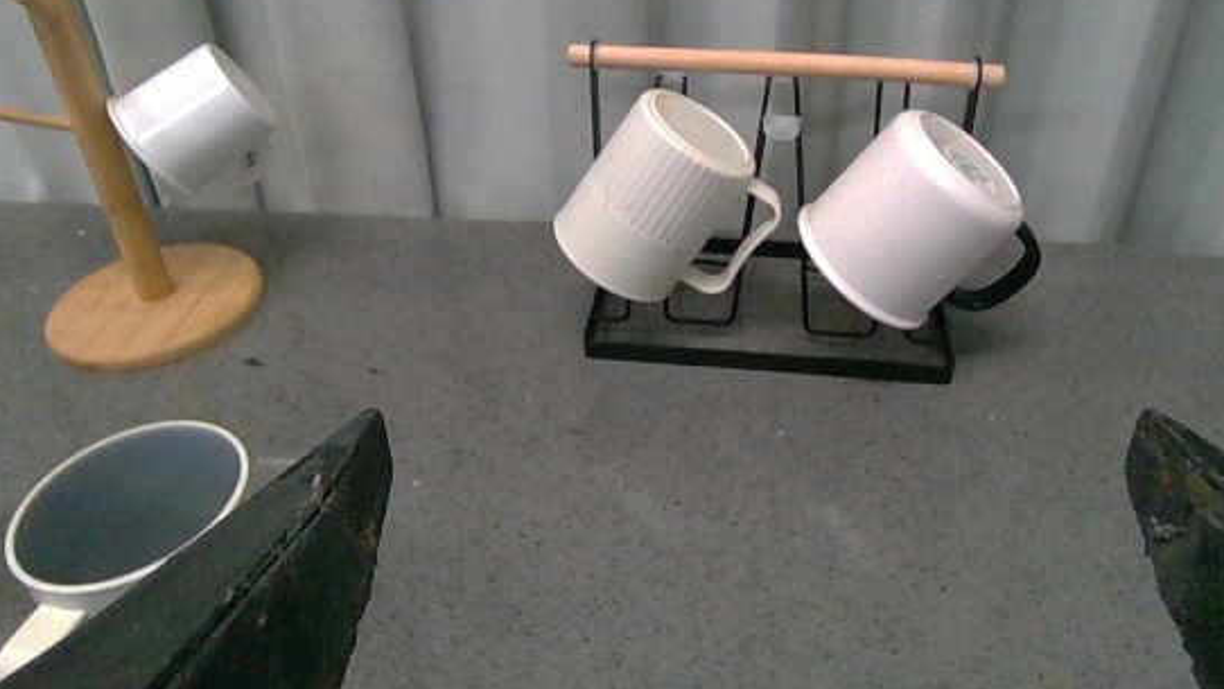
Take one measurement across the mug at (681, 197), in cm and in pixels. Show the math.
Physical size: about 11.4 cm
Opposite edges: (614, 293), (730, 129)
Size in pixels = sqrt((730 - 614)^2 + (293 - 129)^2) = 201 px
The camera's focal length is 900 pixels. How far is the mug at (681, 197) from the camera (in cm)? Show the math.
Distance from the camera = focal length * physical size / size in pixels = 900 * 11.4 / 201 = 51.0 cm
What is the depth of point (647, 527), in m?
0.443
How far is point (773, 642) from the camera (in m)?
0.388
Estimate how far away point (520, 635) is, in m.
0.393
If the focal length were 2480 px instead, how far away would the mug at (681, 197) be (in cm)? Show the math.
Distance from the camera = focal length * physical size / size in pixels = 2480 * 11.4 / 201 = 140.7 cm
